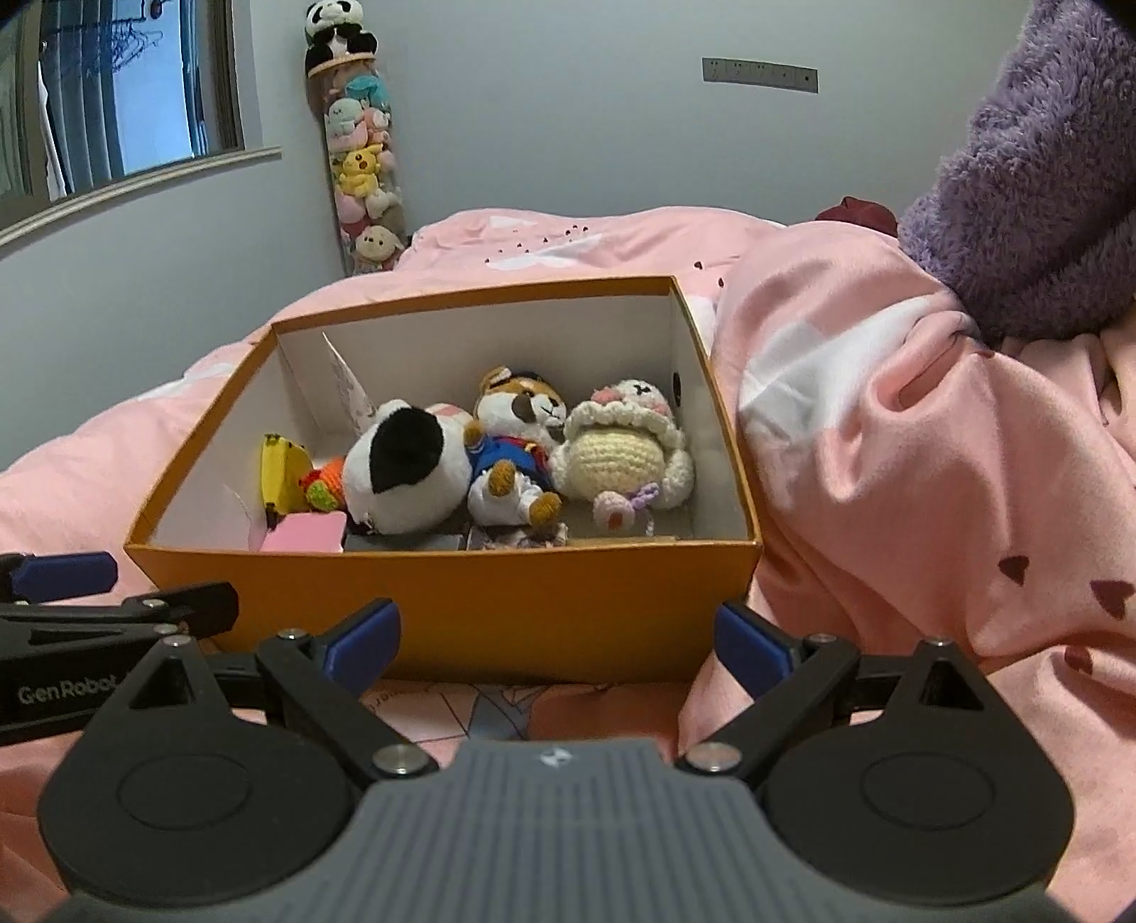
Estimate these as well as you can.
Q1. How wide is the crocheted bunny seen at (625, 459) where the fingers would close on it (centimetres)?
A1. 7.4 cm

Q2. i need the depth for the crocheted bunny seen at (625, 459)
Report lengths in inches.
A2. 10.5 in

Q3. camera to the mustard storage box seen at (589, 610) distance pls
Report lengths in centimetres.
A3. 19.5 cm

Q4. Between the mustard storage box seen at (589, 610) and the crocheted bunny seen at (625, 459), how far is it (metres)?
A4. 0.094 m

